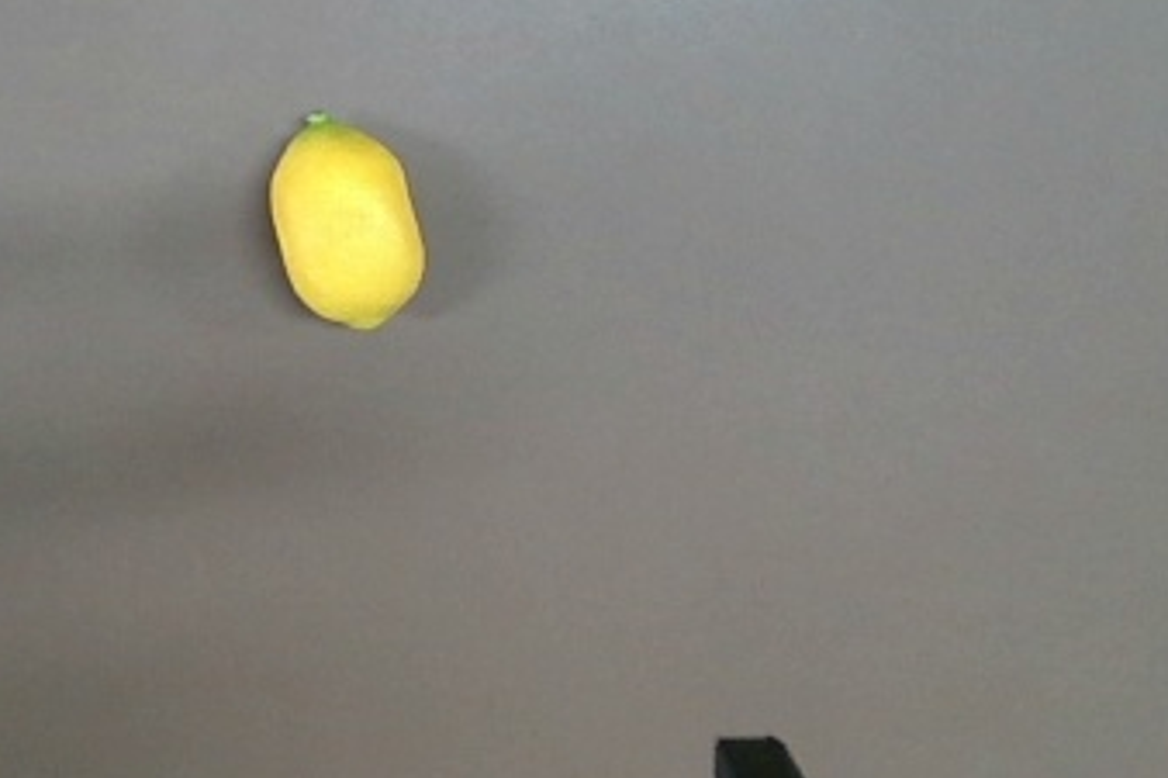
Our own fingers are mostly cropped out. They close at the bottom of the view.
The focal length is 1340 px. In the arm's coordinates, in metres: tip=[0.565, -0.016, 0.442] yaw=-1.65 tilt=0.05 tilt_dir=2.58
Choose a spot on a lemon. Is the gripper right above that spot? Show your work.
Lemon: at (354, 257)
Going straight down, the gripper lands at: (399, 263)
Offset right in the image ≈ -0.018 m
Offset up in the image ≈ 0.003 m
Image right, in the arm's axes = (cos(yaw), sin(yaw)) = (cos(-1.65), sin(-1.65)) = (-0.079, -0.997)
Image up, in the arm's axes = (-sin(yaw), cos(yaw)) = (0.997, -0.079)
Move = offset right · image right + offset up · image up = -0.018 · (-0.079, -0.997) + 0.003 · (0.997, -0.079) = (0.004, 0.018) m
Goal = tip + move = (0.565, -0.016) + (0.004, 0.018) = (0.569, 0.002) m
Distance to move = √(0.004² + 0.018²) = 0.018 m
Lined up (within 0.02 m)? 0.018 < 0.02, so yes
